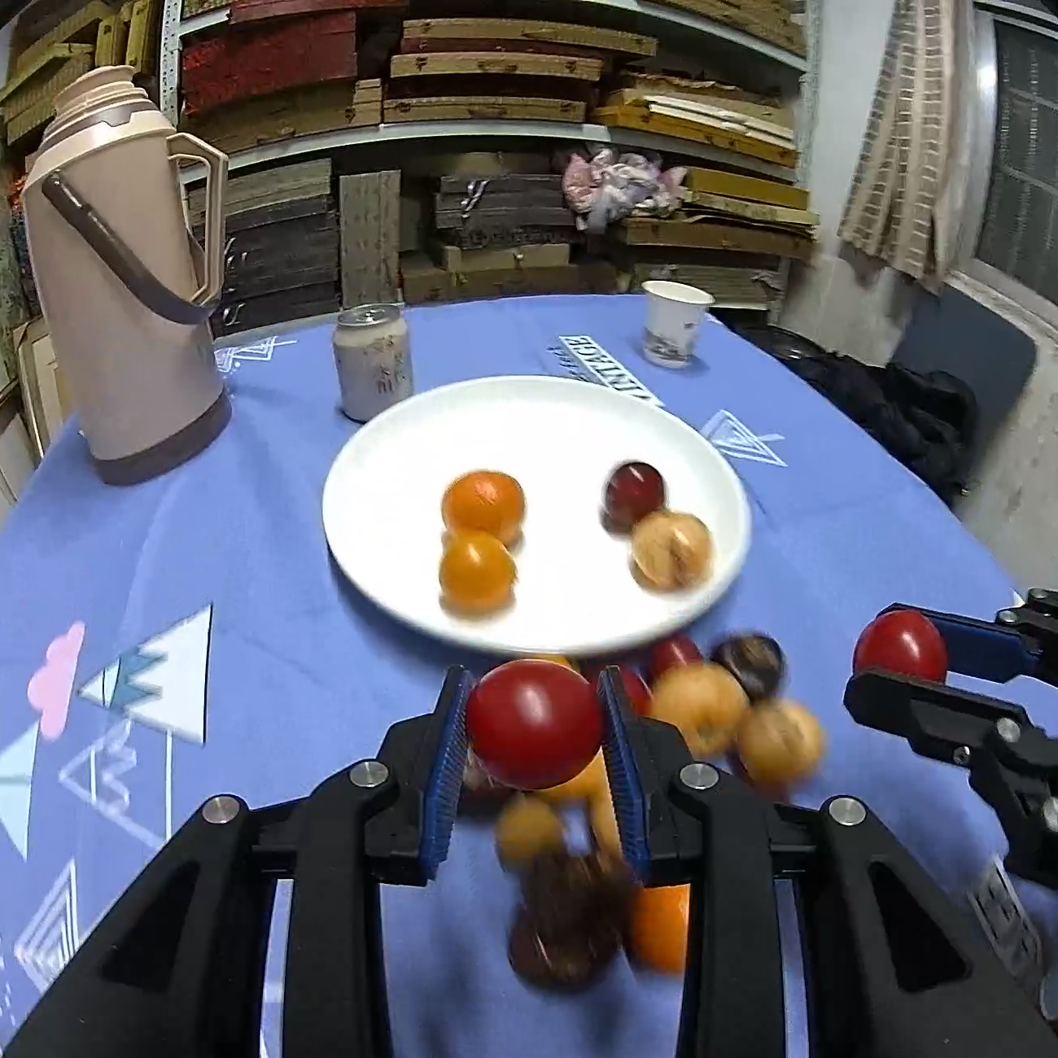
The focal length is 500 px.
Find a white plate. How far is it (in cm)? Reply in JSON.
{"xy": [557, 435], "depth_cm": 37.6}
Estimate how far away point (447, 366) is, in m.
0.472
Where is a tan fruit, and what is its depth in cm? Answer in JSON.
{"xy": [702, 699], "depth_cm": 19.4}
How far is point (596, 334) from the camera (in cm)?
55.1
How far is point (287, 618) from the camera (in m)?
0.255
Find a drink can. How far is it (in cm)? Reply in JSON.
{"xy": [372, 343], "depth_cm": 34.8}
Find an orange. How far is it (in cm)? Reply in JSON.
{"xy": [485, 501], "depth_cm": 26.2}
